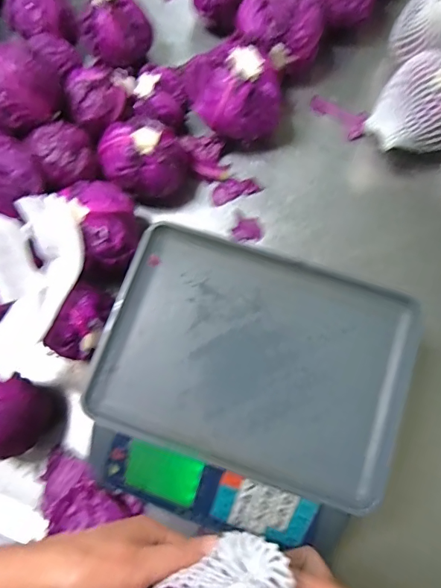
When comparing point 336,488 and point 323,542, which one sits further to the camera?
point 323,542

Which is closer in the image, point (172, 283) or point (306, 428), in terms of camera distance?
point (306, 428)

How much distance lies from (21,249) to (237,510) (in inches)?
15.81

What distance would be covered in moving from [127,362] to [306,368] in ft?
0.657

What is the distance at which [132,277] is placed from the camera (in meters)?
0.500

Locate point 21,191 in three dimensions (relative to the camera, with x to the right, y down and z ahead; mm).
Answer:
(-240, -125, 533)

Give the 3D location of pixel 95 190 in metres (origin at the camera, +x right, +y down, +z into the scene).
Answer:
(-0.160, -0.134, 0.562)

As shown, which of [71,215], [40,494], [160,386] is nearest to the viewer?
[160,386]

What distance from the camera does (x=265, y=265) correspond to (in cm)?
50.1

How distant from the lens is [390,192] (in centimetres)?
63.3

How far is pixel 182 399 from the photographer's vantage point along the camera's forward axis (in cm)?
48.0

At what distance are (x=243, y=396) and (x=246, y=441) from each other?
0.047 metres

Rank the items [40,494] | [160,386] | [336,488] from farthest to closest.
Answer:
[40,494] > [160,386] > [336,488]

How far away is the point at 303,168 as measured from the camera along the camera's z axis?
66.3cm

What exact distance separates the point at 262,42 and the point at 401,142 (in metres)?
0.252

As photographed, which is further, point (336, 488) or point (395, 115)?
point (395, 115)

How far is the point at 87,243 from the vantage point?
1.783 feet

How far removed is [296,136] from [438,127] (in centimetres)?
20.9

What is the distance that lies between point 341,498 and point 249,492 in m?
0.105

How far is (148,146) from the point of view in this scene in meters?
0.578

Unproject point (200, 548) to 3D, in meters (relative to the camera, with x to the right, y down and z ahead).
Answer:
(-0.015, 0.193, 0.326)

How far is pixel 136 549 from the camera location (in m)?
0.316

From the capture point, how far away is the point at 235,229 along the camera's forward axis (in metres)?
0.642
